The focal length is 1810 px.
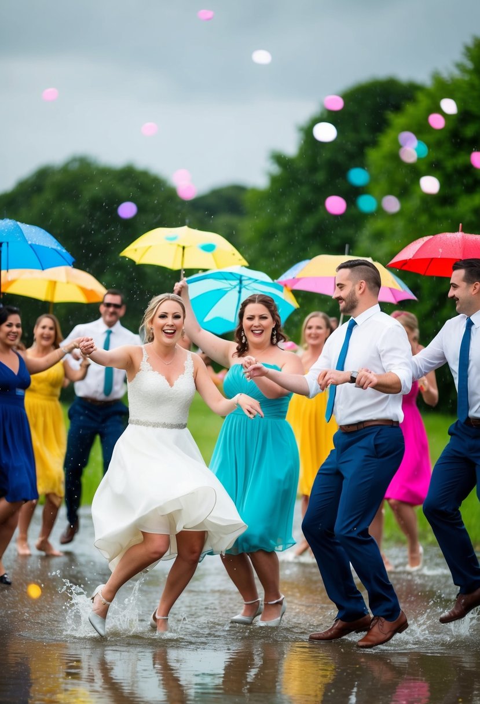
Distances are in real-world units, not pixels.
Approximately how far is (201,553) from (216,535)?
171 mm

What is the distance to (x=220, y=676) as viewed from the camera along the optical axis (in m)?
9.33

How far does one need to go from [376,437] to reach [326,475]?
0.63 m

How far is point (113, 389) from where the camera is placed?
60.8 ft

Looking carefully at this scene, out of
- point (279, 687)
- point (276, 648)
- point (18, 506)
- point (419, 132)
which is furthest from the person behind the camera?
point (419, 132)

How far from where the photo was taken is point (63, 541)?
1880cm

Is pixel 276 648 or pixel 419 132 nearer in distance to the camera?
pixel 276 648

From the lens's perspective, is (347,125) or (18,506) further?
(347,125)

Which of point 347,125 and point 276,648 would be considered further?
point 347,125

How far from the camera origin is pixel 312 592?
15056 mm

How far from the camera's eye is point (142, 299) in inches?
2735

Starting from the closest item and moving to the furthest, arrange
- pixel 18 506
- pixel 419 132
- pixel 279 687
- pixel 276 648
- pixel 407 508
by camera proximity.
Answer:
pixel 279 687
pixel 276 648
pixel 18 506
pixel 407 508
pixel 419 132

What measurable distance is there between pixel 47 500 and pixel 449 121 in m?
38.2

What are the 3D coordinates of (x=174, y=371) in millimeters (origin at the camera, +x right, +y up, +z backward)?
(-434, -129, -12011)

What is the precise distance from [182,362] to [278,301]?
238 cm

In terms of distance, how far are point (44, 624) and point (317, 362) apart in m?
2.47

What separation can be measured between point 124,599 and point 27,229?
308 centimetres

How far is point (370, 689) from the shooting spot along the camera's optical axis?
29.5ft

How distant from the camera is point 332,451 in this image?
1172cm

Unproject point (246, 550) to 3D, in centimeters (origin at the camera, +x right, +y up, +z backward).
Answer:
(4, -136, -1238)

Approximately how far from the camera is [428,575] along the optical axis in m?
16.8

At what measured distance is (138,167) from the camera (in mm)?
74389

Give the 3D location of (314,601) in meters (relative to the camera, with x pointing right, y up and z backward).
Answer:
(0.59, -1.97, -14.32)
